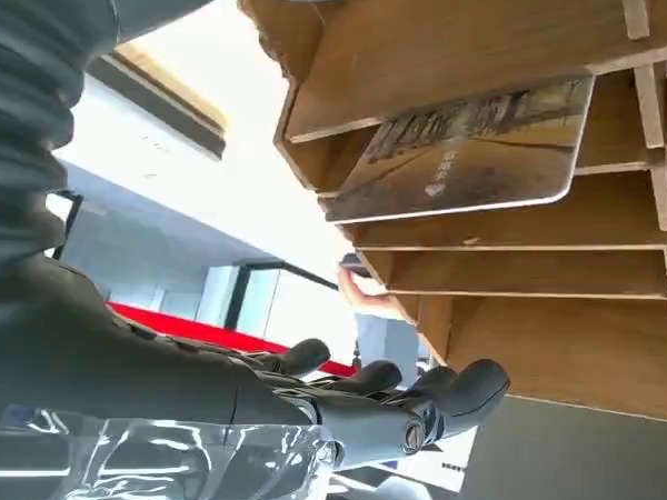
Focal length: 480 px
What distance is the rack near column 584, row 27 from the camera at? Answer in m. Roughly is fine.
0.10 meters.

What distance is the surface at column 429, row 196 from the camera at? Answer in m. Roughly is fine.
0.10 meters.

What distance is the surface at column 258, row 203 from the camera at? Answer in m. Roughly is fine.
0.46 meters.

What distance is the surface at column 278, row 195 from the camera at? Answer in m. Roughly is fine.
0.43 meters.

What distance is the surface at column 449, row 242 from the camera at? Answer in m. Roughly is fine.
0.16 meters.

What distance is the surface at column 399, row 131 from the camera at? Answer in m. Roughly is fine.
0.12 meters.

